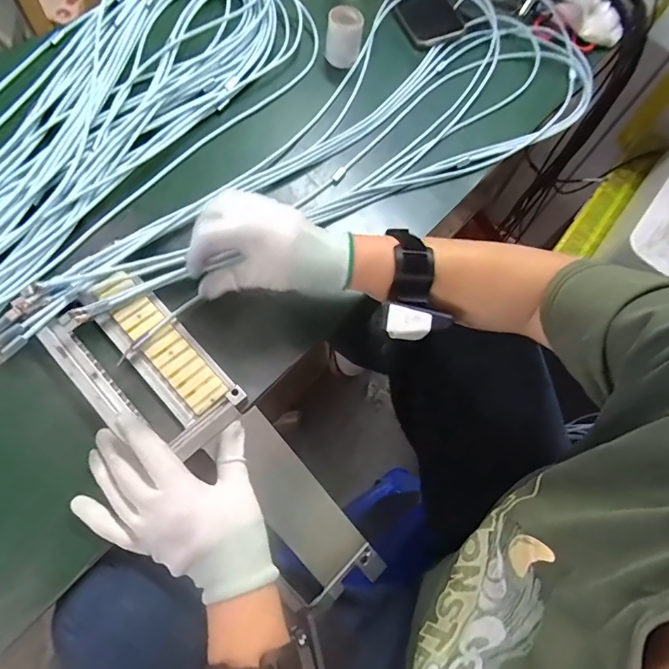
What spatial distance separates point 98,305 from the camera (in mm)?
392

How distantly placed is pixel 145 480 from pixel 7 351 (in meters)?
0.166

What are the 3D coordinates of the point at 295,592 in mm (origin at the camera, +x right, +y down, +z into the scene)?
(-34, 230, 387)

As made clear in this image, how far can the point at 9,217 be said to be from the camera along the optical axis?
426 mm

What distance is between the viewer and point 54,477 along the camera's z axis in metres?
0.345

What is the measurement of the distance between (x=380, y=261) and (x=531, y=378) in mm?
221

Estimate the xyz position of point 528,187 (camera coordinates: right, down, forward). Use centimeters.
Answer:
(44.4, -33.5, 99.2)

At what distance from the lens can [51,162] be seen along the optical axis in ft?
1.474

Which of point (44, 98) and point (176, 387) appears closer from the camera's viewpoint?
point (176, 387)

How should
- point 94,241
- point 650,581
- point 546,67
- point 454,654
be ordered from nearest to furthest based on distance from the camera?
point 650,581
point 454,654
point 94,241
point 546,67

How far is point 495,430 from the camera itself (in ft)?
1.622

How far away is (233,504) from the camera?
34.1 cm

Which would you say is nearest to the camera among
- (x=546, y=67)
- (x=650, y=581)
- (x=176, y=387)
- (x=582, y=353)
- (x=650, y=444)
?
(x=650, y=581)

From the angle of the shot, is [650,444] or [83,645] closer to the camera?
[650,444]

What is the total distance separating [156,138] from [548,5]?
61.0 cm

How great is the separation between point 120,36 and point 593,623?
697 millimetres

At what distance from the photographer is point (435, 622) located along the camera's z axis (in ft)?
1.127

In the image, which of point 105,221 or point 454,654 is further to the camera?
point 105,221

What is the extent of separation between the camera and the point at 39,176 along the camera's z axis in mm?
444

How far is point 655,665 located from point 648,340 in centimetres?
17.6

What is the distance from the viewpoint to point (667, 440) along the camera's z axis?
229mm

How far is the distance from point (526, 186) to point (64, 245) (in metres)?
0.926

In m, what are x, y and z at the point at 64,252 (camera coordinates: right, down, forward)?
(-0.266, -0.080, 0.436)
